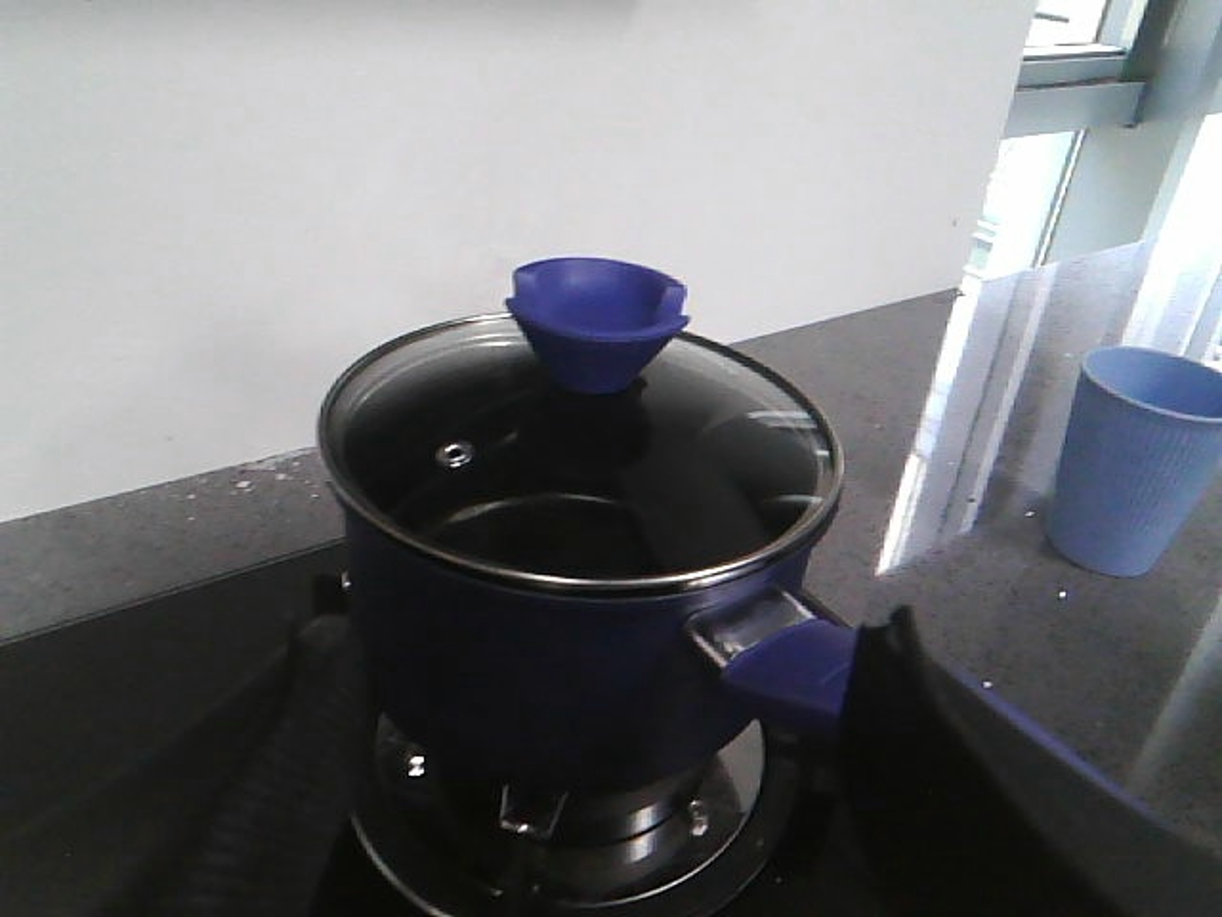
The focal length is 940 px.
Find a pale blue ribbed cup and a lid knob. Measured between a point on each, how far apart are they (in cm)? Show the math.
Pale blue ribbed cup: pixel (1142, 434), depth ≈ 46.6 cm
Lid knob: pixel (596, 316), depth ≈ 29.7 cm
Difference across the image ≈ 26.8 cm
Depth difference = 46.6 - 29.7 = 16.9 cm
Straight-line distance = √(difference across the image² + depth difference²) = √(26.8² + 16.9²) = 31.7 cm
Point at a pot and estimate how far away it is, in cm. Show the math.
Position in the image: (596, 501)
Edges: (349, 590), (837, 498)
Size in the image = √((837 - 349)² + (590 - 498)²) = 497 px
Actual size ≈ 15.0 cm
Distance from the camera = focal length · actual size / size in the image = 940 · 15.0 / 497 = 28.4 cm
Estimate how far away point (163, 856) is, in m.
0.07
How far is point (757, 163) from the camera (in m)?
0.66
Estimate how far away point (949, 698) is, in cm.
9.4
